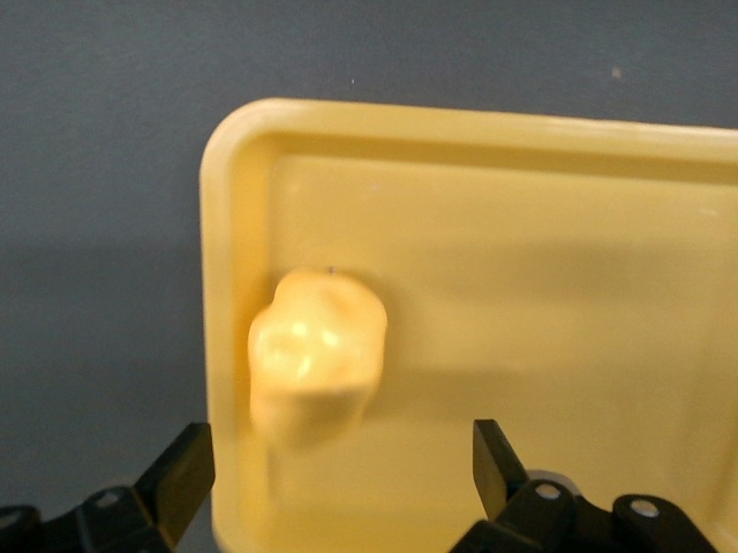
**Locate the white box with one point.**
white box not found

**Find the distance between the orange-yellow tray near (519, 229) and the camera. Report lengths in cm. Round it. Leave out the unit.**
23

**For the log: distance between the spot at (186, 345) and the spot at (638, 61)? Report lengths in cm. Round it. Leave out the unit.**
27

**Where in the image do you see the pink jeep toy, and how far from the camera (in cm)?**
not found

